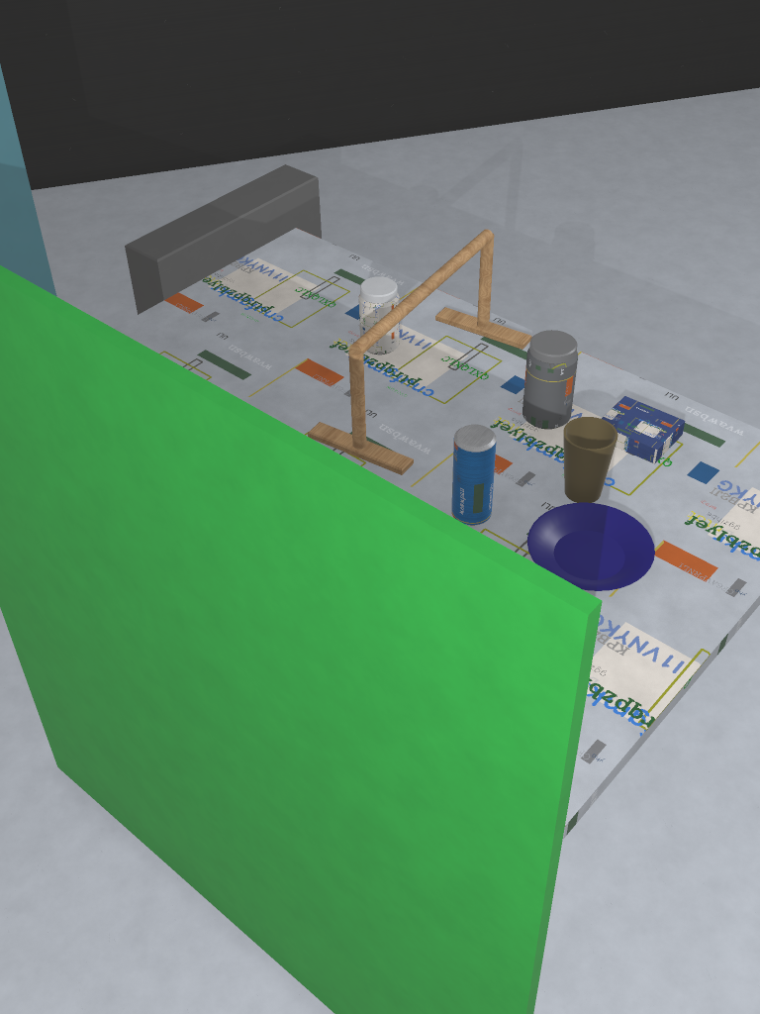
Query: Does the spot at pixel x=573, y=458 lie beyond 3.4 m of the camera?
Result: no
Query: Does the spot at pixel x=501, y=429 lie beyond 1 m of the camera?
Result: yes
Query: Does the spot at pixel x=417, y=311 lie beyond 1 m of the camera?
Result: yes
